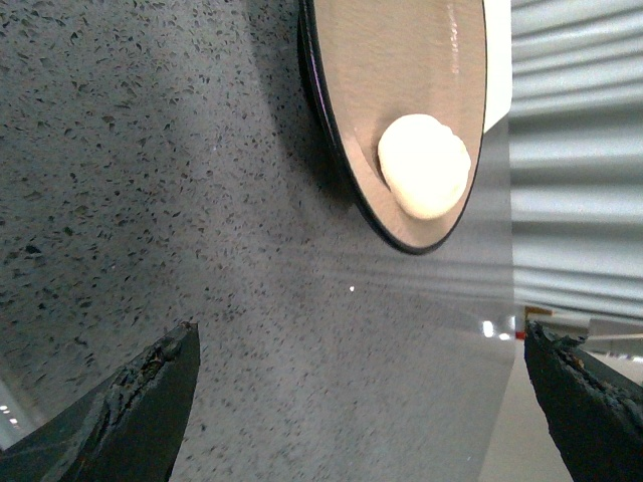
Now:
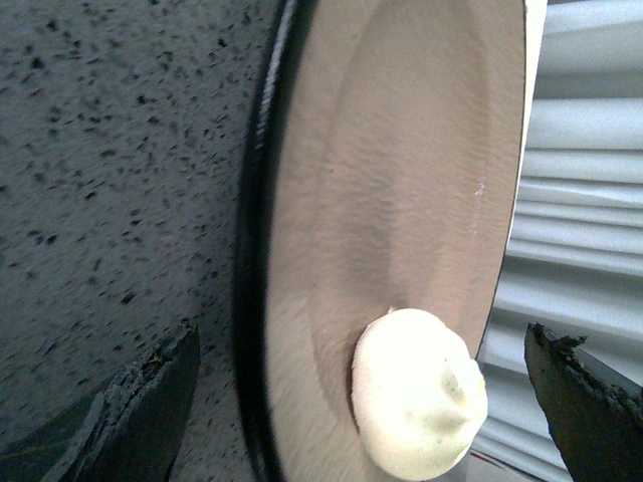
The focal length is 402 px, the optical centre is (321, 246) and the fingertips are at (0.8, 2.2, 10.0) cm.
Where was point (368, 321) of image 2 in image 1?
[383, 129]
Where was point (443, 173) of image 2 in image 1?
[421, 28]
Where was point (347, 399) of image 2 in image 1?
[379, 173]
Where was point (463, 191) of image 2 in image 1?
[440, 39]
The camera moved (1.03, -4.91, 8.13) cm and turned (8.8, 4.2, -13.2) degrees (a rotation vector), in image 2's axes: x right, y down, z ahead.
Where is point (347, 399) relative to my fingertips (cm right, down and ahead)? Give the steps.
Same point in image 1: (379, 173)
Lens distortion: small
Corrected for the turn = (379, 173) rotated by (-8.8, -4.2, 13.2) degrees = (357, 247)
Shift in y = 247 − 399 = -152 px
Pixels from centre = 247 − 246 = 1 px
Depth = (focal length × move down − pixels from centre × move ahead) ÷ shift = (402 × (-4.91) − 1 × 8.13) ÷ (-152) = (-1973.82 − 8.13) ÷ (-152) = -1981.95 ÷ (-152) = 13.0 cm
Right of the camera = (x − centre x) × depth ÷ focal length = (347 − 321) × 13.0 ÷ 402 = 0.8 cm
Down from the camera = (y − centre y) × depth ÷ focal length = (399 − 246) × 13.0 ÷ 402 = 4.9 cm
From the fingertips = (right, down, depth) − fingertips = (0.8, 4.9, 13.0) − (0.8, 2.2, 10.0) = (0.0, 2.7, 3.0) cm
Would the fingertips close on that exact spot? no
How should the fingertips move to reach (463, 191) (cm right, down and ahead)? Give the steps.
Same point in image 1: (440, 39)
Lens distortion: small
Corrected for the turn = (440, 39) rotated by (-8.8, -4.2, 13.2) degrees = (437, 141)
Shift in y = 141 − 191 = -50 px
Pixels from centre = 141 − 246 = -105 px
Depth = (focal length × move down − pixels from centre × move ahead) ÷ shift = (402 × (-4.91) − (-105) × 8.13) ÷ (-50) = (-1973.82 − (-853.65)) ÷ (-50) = -1120.17 ÷ (-50) = 22.4 cm
Right of the camera = (x − centre x) × depth ÷ focal length = (463 − 321) × 22.4 ÷ 402 = 7.9 cm
Down from the camera = (y − centre y) × depth ÷ focal length = (191 − 246) × 22.4 ÷ 402 = -3.1 cm
From the fingertips = (right, down, depth) − fingertips = (7.9, -3.1, 22.4) − (0.8, 2.2, 10.0) = (7.1, -5.3, 12.4) cm
Would the fingertips close on that exact spot? no
